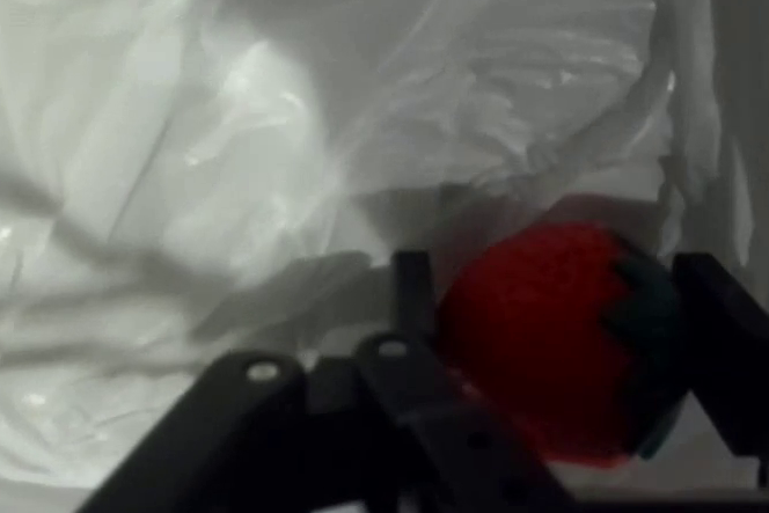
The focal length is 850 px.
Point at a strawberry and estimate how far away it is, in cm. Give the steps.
Pixel: (542, 344)
Opposite edges: (489, 248), (668, 427)
Size in pixels = sqrt((668 - 489)^2 + (427 - 248)^2) = 253 px
True size: about 4.3 cm
Distance = focal length * true size / size in pixels = 850 * 4.3 / 253 = 14.4 cm
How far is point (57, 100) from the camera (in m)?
0.149
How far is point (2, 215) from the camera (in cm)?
15.7
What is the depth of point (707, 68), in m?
0.154
